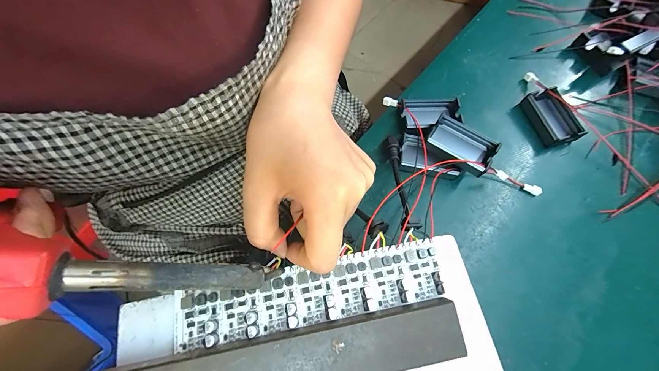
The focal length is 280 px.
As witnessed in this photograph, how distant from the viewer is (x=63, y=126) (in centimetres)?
14.2

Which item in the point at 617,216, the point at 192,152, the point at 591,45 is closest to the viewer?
the point at 192,152

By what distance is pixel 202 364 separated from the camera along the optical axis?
14.8 centimetres

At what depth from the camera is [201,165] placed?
0.678 ft

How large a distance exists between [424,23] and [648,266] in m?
1.358

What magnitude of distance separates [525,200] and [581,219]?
0.046 metres

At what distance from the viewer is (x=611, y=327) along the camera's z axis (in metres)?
0.202

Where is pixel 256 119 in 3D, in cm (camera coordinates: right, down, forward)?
(-4.5, -4.0, 17.0)

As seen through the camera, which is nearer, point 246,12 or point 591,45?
point 246,12

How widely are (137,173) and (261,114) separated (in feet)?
0.298

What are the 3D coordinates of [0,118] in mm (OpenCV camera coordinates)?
(-148, -30, 126)

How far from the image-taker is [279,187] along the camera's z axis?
15.5cm

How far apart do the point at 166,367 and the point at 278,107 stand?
0.505ft

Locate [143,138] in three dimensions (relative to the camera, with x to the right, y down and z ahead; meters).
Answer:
(-0.112, -0.028, 0.168)

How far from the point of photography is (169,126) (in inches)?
6.00

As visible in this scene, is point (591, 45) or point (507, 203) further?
point (591, 45)

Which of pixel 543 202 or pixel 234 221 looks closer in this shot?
pixel 543 202

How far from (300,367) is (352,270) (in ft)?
0.198

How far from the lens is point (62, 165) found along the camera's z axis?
0.154 m

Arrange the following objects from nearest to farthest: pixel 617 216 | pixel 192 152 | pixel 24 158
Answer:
pixel 24 158, pixel 192 152, pixel 617 216

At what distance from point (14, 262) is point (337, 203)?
128 mm

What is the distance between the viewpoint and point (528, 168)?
25.0 centimetres

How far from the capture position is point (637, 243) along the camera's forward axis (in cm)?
22.6
